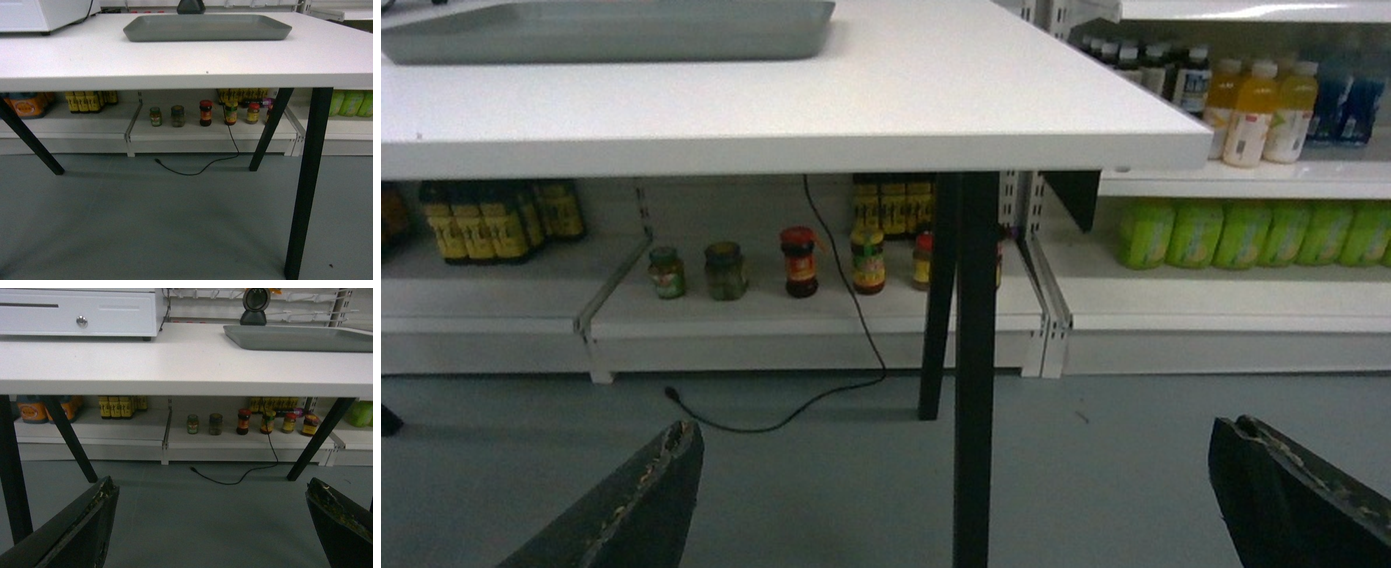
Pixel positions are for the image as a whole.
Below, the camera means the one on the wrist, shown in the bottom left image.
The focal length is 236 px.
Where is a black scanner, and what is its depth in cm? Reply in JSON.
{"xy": [255, 303], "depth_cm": 81.1}
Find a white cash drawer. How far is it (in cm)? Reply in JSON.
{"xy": [79, 314], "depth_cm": 45.9}
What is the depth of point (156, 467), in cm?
128.2
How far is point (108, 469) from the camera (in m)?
1.267
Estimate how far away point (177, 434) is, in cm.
128.7
